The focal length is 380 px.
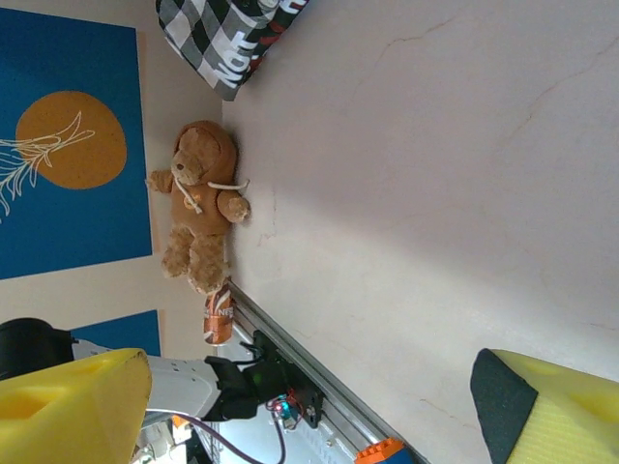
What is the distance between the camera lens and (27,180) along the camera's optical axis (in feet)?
1.985

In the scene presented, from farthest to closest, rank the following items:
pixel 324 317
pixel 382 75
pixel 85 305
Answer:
pixel 85 305 → pixel 324 317 → pixel 382 75

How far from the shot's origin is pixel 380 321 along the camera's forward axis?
1.395 feet

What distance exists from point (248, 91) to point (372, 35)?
11.26 inches

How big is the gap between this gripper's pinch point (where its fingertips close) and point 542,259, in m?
0.248

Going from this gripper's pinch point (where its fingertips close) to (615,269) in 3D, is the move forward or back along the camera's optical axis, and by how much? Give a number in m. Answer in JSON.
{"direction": "forward", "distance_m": 0.145}

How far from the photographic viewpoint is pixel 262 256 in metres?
0.648

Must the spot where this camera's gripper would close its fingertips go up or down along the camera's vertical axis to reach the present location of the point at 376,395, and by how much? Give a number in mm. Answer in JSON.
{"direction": "down", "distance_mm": 161}

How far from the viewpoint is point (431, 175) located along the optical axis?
1.130 feet

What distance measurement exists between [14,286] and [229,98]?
48.6 cm

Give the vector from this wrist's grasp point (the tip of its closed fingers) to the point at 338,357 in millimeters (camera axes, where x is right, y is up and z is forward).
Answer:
(40, -132, 408)

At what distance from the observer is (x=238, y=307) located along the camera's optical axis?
0.763 meters

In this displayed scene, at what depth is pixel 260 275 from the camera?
0.661 m

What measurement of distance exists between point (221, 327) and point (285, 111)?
0.449 metres

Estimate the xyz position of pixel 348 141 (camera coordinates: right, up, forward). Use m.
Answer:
(0.046, 0.102, 0.430)

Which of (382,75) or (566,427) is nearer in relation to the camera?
(566,427)

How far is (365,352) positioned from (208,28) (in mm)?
446

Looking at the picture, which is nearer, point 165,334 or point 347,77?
point 347,77

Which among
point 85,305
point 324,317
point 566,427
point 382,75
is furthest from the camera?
point 85,305

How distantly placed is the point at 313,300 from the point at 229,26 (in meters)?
0.362

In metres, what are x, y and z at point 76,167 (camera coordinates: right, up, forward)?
(-0.392, 0.109, 0.640)

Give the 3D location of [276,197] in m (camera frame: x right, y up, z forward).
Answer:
(-0.048, 0.053, 0.584)

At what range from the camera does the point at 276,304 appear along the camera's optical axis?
2.068ft

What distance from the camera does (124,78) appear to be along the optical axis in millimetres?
642

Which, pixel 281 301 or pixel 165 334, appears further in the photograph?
pixel 165 334

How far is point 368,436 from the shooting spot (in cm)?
47.0

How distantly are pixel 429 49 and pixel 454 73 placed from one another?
0.116ft
